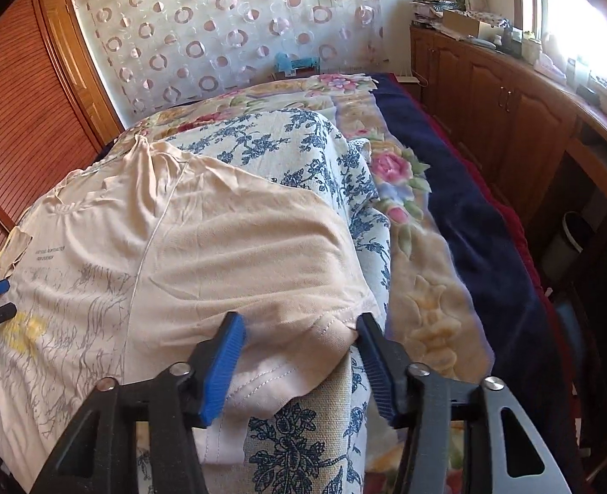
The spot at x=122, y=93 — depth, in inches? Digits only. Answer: 65.6
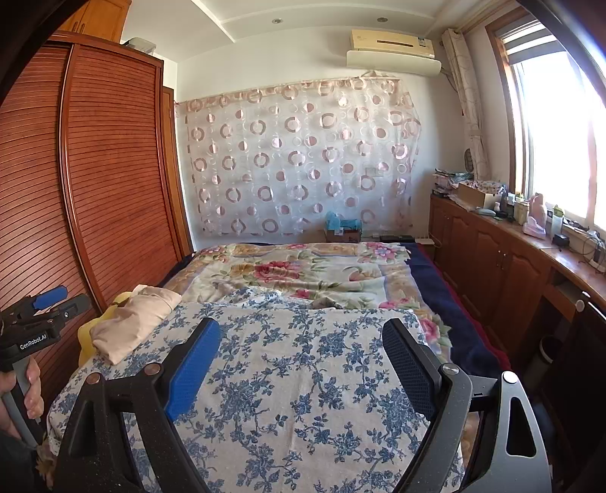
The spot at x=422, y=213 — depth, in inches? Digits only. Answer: 78.3
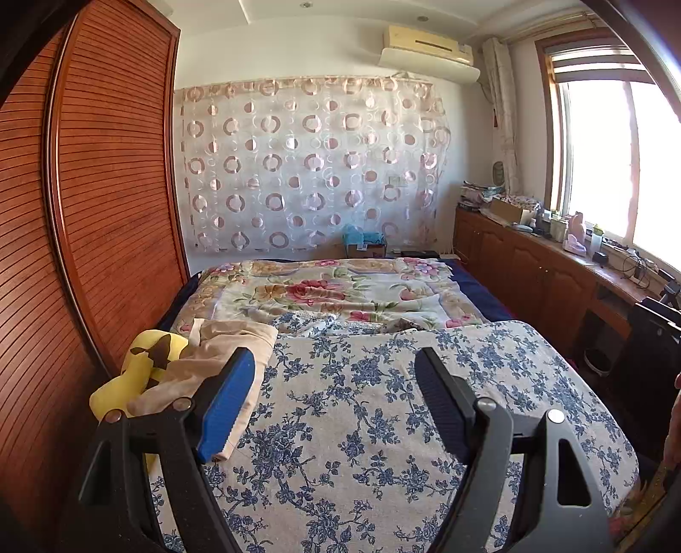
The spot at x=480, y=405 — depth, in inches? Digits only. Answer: 2.8
